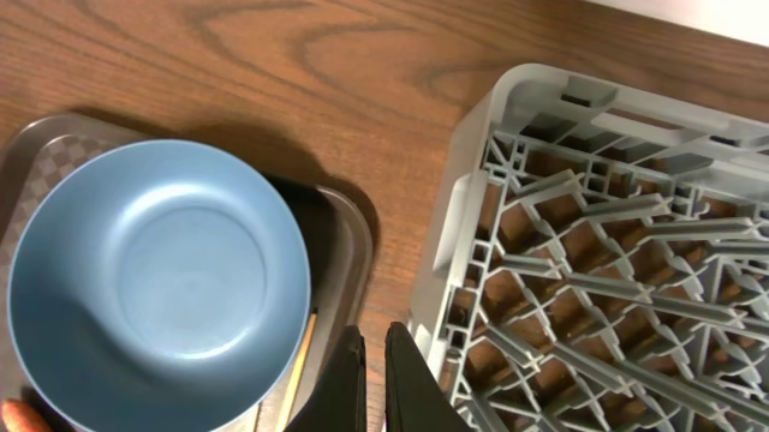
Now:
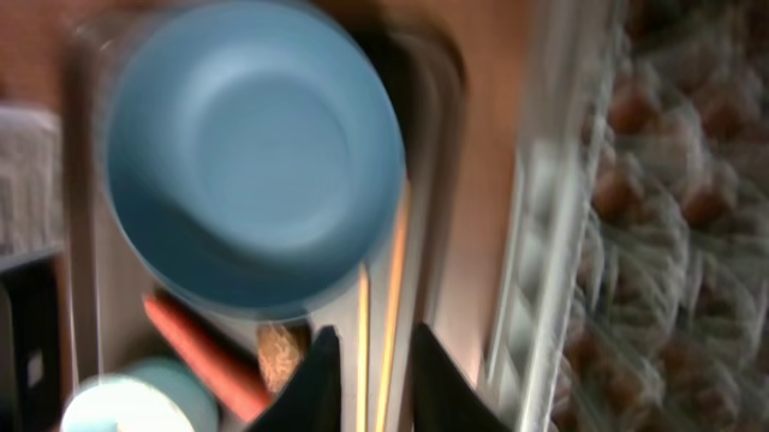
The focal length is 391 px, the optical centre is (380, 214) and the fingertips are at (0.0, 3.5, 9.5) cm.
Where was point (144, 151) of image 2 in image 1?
[59, 256]
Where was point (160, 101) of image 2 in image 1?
[88, 213]
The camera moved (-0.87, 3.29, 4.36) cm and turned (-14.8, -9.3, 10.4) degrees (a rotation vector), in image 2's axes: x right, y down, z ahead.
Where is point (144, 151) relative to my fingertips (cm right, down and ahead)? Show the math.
In image 1: (59, 256)
Lens distortion: small
Corrected for the turn = (59, 256) rotated by (14.8, 9.3, -10.4) degrees = (158, 201)
Disparity in y = 201 − 151 = 50 px
Pixels from centre = 201 − 214 = -13 px
Depth = (focal length × move down − pixels from centre × move ahead) ÷ disparity = (391 × 3.29 − (-13) × 4.36) ÷ 50 = (1286.39 − (-56.68)) ÷ 50 = 1343.07 ÷ 50 = 26.9 cm
Right of the camera ≈ -16.4 cm
Down from the camera ≈ -4.4 cm
Offset = (right, down, depth) − fingertips = (-16.4, -4.4, 26.9) − (0.0, 3.5, 9.5) = (-16.4, -7.9, 17.4) cm
Between the fingers? no
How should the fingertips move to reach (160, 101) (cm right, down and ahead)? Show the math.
In image 1: (88, 213)
Lens distortion: small
Corrected for the turn = (88, 213) rotated by (14.8, 9.3, -10.4) degrees = (168, 159)
Disparity in y = 159 − 101 = 58 px
Pixels from centre = 159 − 214 = -55 px
Depth = (focal length × move down − pixels from centre × move ahead) ÷ disparity = (391 × 3.29 − (-55) × 4.36) ÷ 58 = (1286.39 − (-239.8)) ÷ 58 = 1526.19 ÷ 58 = 26.3 cm
Right of the camera ≈ -14.9 cm
Down from the camera ≈ -7.7 cm
Offset = (right, down, depth) − fingertips = (-14.9, -7.7, 26.3) − (0.0, 3.5, 9.5) = (-14.9, -11.2, 16.8) cm
Between the fingers? no
